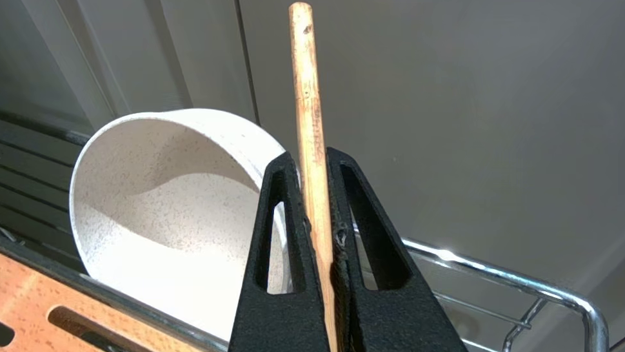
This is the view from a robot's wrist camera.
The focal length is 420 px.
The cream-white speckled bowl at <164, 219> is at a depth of 0.24 m.
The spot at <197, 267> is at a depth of 0.24 m.
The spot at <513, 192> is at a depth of 0.29 m.
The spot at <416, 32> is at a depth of 0.24 m.
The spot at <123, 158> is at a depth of 0.21 m.
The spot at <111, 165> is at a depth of 0.21 m.
